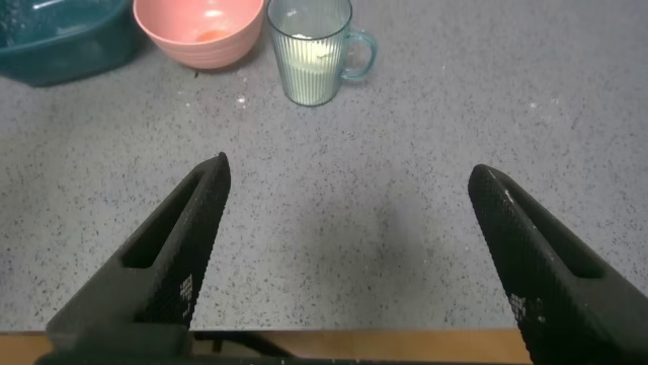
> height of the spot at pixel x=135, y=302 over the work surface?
25 cm
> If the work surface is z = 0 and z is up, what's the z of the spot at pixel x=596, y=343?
26 cm
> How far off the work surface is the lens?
32 cm
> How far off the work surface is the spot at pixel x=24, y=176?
0 cm
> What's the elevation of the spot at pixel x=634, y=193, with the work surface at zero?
0 cm
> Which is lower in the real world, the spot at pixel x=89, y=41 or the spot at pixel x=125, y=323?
the spot at pixel x=89, y=41
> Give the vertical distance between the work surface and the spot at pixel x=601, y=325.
26 cm
